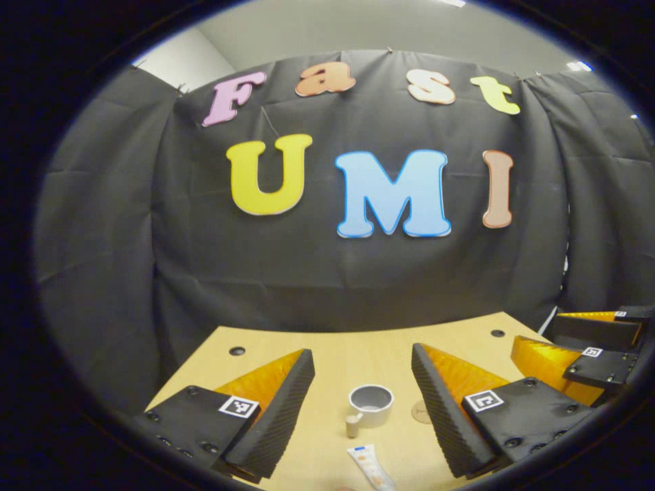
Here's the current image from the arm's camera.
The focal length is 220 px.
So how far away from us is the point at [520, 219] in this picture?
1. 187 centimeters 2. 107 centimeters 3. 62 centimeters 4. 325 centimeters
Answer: 3
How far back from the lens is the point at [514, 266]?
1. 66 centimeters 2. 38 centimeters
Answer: 1
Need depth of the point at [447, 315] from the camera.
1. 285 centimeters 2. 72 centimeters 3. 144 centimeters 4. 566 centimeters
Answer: 2
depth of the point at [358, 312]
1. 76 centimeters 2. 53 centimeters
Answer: 1
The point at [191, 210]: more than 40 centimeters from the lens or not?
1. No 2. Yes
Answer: 2
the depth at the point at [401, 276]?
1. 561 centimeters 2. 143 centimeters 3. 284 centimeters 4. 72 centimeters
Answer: 4
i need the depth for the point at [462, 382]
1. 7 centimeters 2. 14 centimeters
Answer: 1
